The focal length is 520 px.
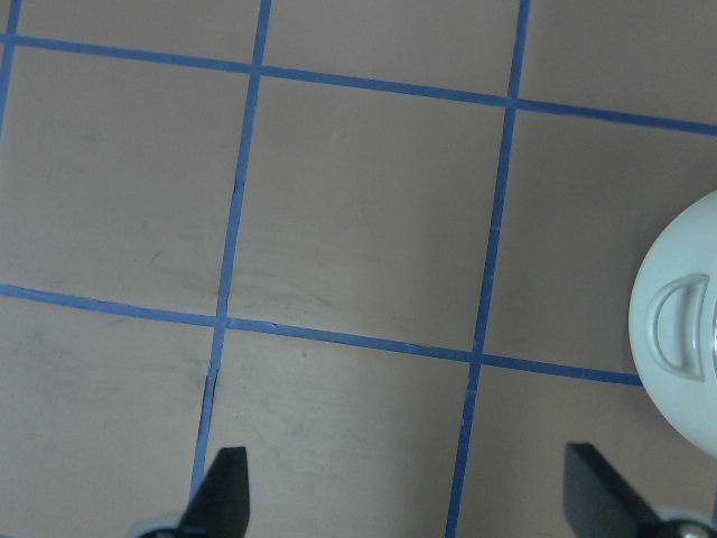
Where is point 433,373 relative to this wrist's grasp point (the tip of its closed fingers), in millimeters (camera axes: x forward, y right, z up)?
(318, 52, -39)

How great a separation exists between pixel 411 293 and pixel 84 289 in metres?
0.308

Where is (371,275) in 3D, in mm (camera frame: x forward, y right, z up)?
(481, 7, -7)

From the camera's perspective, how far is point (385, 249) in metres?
0.481

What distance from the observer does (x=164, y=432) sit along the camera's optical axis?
1.592ft

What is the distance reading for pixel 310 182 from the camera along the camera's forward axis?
0.483m

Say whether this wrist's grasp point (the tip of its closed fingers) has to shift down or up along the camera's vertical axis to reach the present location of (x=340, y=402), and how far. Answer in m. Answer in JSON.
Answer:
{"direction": "down", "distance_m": 0.067}

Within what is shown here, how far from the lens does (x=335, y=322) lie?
48.1cm

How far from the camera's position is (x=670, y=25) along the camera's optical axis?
0.475 meters

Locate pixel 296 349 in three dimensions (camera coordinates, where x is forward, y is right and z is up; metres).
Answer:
(0.482, -0.063, -0.076)

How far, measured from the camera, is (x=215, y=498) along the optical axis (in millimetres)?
117

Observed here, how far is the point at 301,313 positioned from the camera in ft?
1.582

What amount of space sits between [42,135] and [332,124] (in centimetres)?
27.6

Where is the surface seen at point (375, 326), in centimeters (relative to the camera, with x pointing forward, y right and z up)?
(48.0, 1.1, -5.4)

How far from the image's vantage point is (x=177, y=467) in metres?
0.485

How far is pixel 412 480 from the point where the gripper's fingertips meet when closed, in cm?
34.8

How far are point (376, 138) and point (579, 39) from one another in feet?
0.682

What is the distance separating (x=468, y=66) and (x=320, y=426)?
361 millimetres

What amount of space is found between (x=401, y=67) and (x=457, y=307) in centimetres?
22.9

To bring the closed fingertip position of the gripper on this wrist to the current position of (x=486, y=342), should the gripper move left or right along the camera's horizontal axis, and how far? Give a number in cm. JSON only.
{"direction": "right", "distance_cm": 10.2}

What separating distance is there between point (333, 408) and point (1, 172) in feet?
1.269

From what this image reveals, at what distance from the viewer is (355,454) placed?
1.575ft
